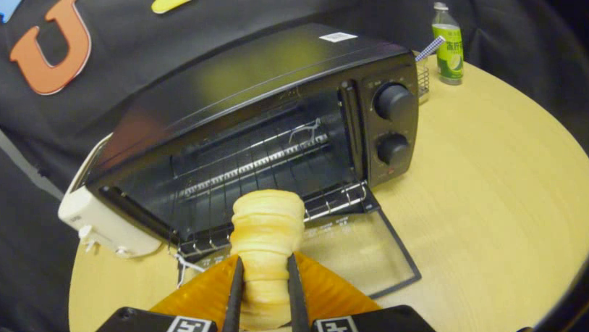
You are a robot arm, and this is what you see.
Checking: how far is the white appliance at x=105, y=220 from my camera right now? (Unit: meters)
Roughly 0.220 meters.
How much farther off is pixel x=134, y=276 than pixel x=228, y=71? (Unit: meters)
Roughly 0.038 meters.
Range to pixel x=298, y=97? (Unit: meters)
Roughly 0.155 meters.
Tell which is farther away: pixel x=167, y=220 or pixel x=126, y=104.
Pixel x=126, y=104.
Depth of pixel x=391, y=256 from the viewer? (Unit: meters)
Roughly 0.219 meters.
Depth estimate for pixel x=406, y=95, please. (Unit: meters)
Roughly 0.166 meters.
